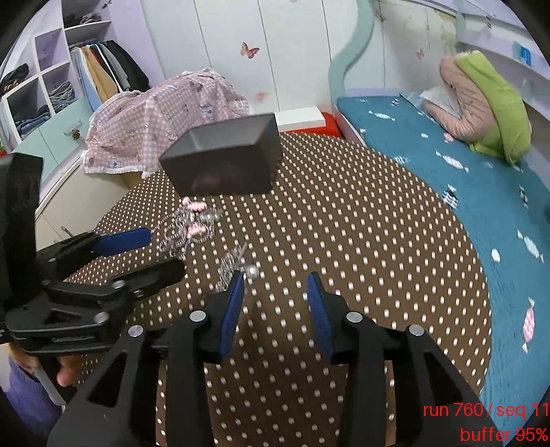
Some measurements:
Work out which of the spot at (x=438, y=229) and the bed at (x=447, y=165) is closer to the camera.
spot at (x=438, y=229)
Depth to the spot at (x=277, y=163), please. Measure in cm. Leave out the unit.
27.4
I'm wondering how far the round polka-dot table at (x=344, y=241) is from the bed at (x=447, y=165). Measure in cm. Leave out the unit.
81.9
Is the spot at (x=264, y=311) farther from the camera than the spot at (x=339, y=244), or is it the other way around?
spot at (x=339, y=244)
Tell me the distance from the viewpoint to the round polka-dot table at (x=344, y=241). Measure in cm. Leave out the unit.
18.5
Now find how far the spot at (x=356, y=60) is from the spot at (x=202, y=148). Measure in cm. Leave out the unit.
143.1
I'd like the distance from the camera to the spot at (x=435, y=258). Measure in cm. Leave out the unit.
15.0
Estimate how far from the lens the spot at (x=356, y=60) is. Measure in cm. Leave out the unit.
102.5
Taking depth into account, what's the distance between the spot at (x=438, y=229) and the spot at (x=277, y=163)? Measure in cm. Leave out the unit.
21.1
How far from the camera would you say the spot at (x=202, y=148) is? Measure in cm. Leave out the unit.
22.3
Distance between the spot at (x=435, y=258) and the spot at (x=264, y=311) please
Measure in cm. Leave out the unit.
15.7
